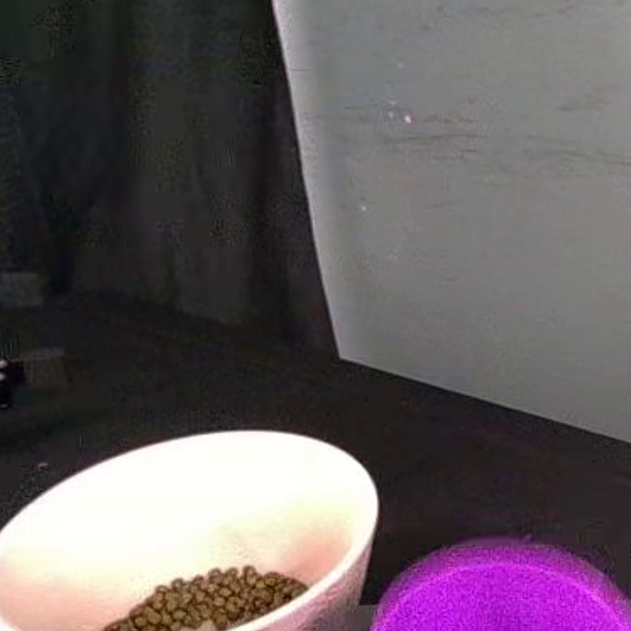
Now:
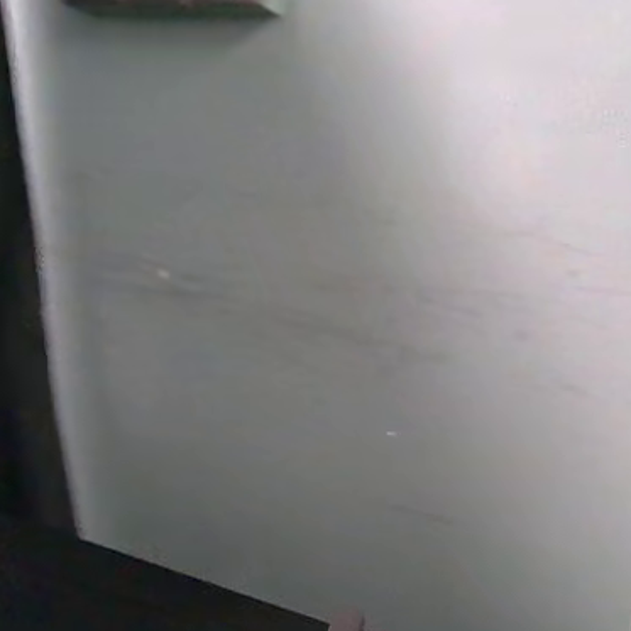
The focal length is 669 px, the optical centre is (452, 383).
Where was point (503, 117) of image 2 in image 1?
out of view
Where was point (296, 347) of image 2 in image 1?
[546, 178]
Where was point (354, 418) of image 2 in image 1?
[611, 250]
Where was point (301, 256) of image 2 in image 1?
[549, 73]
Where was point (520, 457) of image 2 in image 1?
out of view
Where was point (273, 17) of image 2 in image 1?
out of view
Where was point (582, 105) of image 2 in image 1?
out of view
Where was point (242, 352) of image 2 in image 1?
[490, 192]
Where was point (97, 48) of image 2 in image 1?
out of view
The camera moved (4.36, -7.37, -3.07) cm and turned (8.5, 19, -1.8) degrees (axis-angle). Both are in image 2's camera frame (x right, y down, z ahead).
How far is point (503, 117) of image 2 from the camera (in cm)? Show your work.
In image 1: out of view, so can't triangulate
Depth ≈ 66.6 cm
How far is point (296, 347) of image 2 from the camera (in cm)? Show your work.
In image 1: (546, 178)
Lens distortion: small
Corrected for the turn = (546, 178) rotated by (-8.5, -19, 1.8) degrees = (327, 282)
Disparity in y = 282 - 347 = -65 px
Pixels from centre = 282 - 383 = -101 px
Depth = (focal length * move down - pixels from centre * move ahead) / disparity = (669 * (-7.37) - (-101) * (-3.07)) / (-65) = (-4930.53 - 310.07) / (-65) = -5240.6 / (-65) = 80.6 cm
